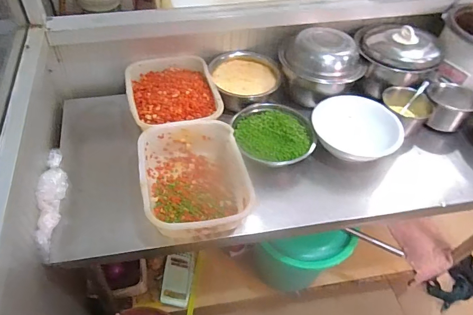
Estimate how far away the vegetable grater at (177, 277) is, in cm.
138.8
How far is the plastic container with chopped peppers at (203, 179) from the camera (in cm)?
93.9
